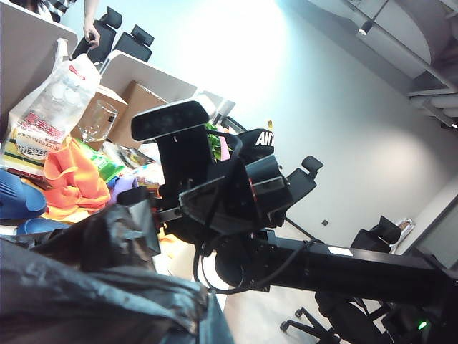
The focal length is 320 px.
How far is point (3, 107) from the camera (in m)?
0.722
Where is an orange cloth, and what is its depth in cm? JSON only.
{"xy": [70, 172], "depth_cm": 74.2}
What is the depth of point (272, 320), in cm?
253.7
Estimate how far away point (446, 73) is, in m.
4.017
